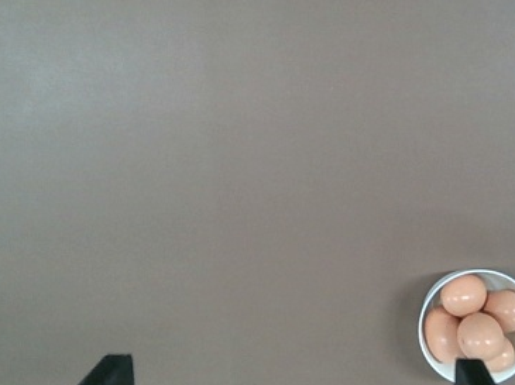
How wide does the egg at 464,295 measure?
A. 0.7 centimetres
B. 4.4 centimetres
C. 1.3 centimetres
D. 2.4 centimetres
B. 4.4 centimetres
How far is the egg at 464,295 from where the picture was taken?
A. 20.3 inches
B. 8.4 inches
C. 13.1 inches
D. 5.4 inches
A. 20.3 inches
